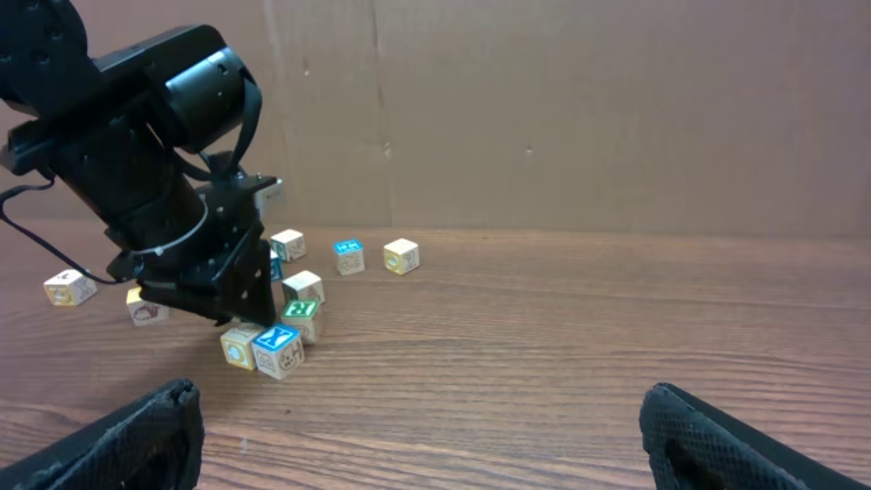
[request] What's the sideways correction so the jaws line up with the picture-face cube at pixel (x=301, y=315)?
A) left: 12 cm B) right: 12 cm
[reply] A)
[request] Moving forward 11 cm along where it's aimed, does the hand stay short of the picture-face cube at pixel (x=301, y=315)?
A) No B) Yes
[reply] B)
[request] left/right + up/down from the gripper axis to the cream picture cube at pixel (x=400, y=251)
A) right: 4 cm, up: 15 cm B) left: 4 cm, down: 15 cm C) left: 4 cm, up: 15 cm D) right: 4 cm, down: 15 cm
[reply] B)
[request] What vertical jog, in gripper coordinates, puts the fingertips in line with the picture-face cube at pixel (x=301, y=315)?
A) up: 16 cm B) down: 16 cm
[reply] B)
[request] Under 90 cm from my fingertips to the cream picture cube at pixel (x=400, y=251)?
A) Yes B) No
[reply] A)
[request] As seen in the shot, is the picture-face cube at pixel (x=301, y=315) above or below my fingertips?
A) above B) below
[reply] A)
